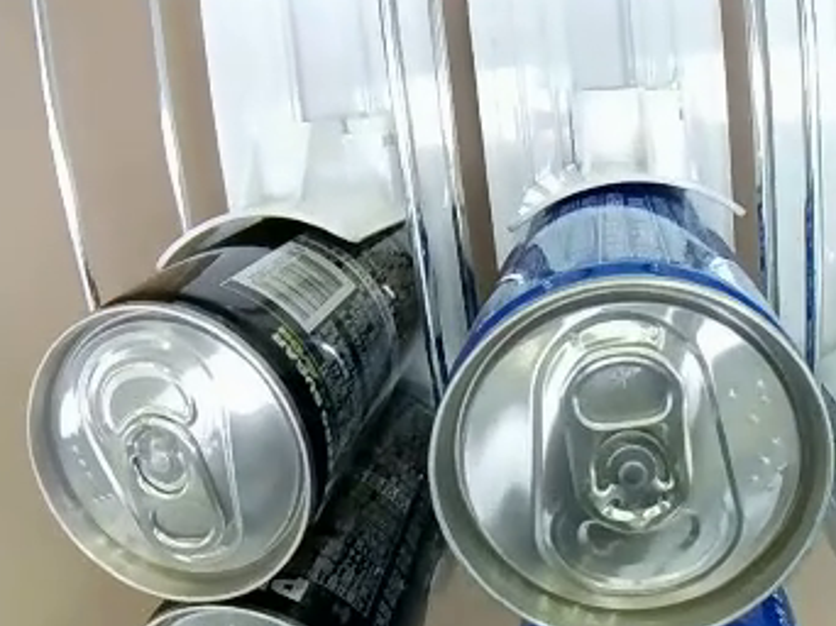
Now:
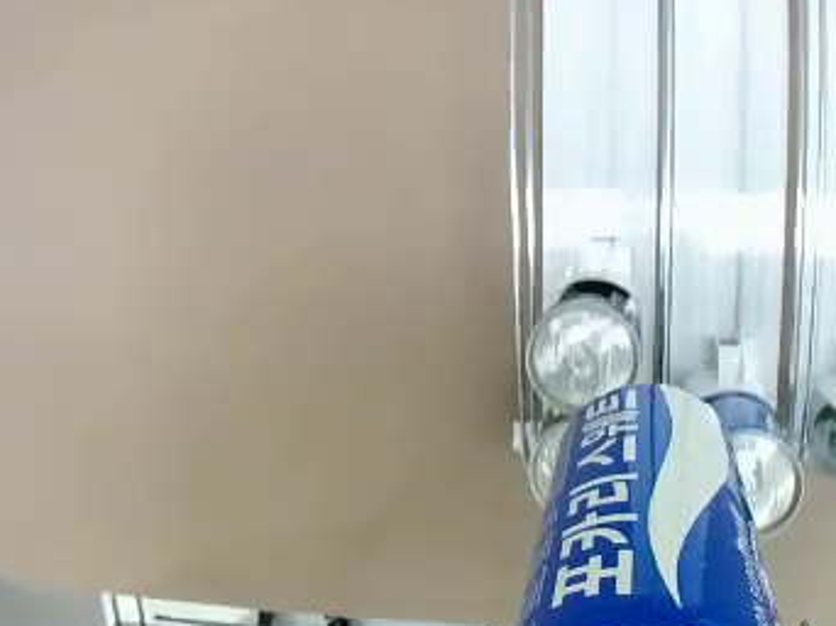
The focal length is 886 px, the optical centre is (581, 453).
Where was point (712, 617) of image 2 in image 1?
moved
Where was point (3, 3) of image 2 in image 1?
out of view
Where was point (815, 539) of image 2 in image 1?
out of view
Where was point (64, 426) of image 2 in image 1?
out of view
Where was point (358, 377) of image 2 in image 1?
out of view
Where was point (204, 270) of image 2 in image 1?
out of view
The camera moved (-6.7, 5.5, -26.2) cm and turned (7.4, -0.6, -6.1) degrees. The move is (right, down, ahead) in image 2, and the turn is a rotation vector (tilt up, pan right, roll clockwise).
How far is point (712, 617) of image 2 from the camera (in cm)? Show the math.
Same point in image 1: it moved, so can't triangulate
Depth by eye: about 13.1 cm
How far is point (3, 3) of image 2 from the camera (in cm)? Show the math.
Same point in image 1: out of view, so can't triangulate
Depth by eye: about 47.0 cm
